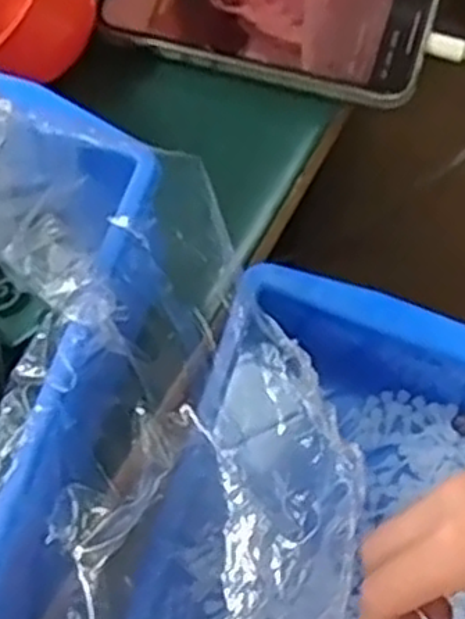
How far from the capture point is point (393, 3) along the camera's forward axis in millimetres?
411

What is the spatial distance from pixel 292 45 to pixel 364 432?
0.597ft

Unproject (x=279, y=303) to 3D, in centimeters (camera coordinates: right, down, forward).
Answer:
(2.0, -0.2, 37.8)

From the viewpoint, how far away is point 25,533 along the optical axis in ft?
0.858

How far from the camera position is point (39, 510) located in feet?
0.867

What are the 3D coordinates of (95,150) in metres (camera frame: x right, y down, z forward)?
(-0.046, -0.053, 0.312)

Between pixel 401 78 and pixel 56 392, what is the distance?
0.219 m

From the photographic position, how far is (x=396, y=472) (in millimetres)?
429

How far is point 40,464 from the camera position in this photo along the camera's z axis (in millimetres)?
266

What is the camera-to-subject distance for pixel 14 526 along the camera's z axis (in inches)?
10.25

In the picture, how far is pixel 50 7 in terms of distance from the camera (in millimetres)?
384

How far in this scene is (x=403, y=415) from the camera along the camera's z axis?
436mm

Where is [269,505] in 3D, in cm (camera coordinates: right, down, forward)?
(1.1, 6.0, 26.2)

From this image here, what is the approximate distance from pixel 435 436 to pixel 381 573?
0.456ft

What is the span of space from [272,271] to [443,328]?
0.077 meters

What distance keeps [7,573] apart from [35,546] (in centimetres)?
1.1

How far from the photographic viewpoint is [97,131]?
31.4cm
